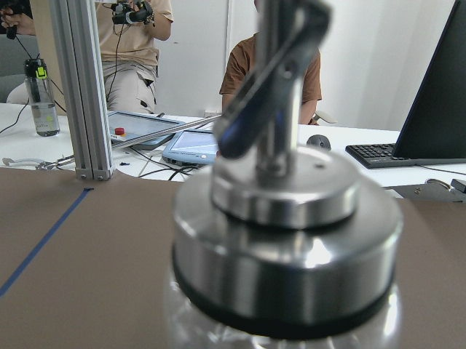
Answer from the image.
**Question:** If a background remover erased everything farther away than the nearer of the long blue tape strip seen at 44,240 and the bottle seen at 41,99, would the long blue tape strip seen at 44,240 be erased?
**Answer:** no

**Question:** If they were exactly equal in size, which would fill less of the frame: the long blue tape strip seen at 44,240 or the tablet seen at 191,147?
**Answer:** the tablet

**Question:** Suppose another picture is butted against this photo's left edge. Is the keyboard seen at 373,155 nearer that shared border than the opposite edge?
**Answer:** no

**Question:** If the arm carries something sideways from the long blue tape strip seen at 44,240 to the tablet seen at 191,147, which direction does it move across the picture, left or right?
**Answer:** right

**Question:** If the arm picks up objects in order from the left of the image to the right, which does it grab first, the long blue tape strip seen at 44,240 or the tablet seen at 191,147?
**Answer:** the long blue tape strip

